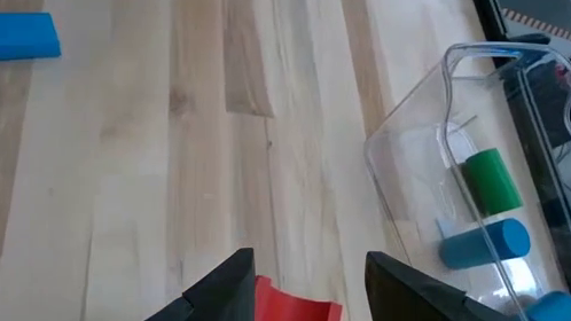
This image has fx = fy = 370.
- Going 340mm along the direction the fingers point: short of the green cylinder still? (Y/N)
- N
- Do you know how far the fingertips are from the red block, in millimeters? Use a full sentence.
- The distance from the fingertips to the red block is 146mm.
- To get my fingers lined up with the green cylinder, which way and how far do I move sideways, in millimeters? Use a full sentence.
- Measured sideways from the fingers, the position of the green cylinder is 193mm to the right.
